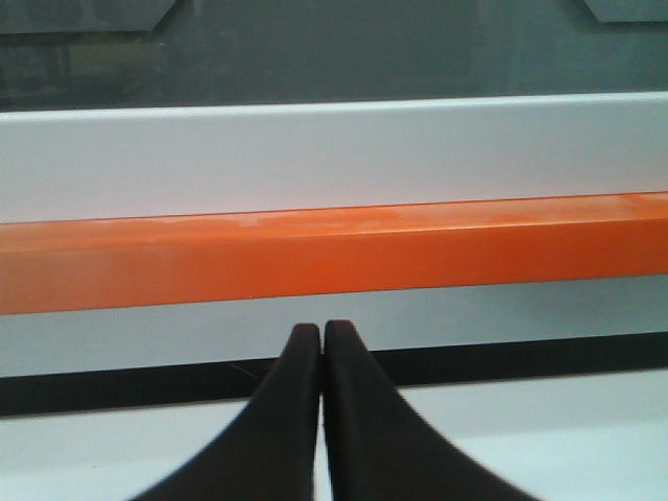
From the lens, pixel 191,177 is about 17.7 centimetres away.
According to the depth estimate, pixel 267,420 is 7.7 centimetres from the camera.
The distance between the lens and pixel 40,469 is 18.1 centimetres.
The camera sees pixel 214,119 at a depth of 17.0 centimetres.
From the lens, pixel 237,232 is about 16.9 centimetres away.
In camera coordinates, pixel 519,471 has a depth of 17.7 centimetres.
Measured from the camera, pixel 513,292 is 19.9 centimetres away.
